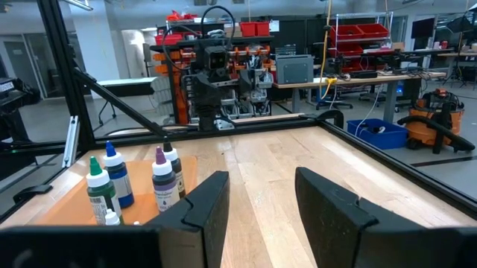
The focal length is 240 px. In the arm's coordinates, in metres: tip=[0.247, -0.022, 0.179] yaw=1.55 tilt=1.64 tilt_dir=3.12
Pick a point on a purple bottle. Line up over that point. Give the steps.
Purple bottle: pixel (166, 190)
Spot straight below the gripper: below the image
Error right in the image ≈ -0.134 m
Error up in the image ≈ 0.225 m
Image right, in the arm's axes = (cos(yaw), sin(yaw)) = (cos(1.55), sin(1.55)) = (0.021, 1.000)
Image up, in the arm's axes = (-sin(yaw), cos(yaw)) = (-1.000, 0.021)
Move = error right × image right + error up × image up = -0.134 × (0.021, 1.000) + 0.225 × (-1.000, 0.021) = (-0.228, -0.129) m
New position = tip + move = (0.247, -0.022) + (-0.228, -0.129) = (0.019, -0.151) m
Length of the move = √((-0.228)² + (-0.129)²) = 0.262 m
Lined up to begin with (within 0.02 m)? 0.262 ≥ 0.02, so no
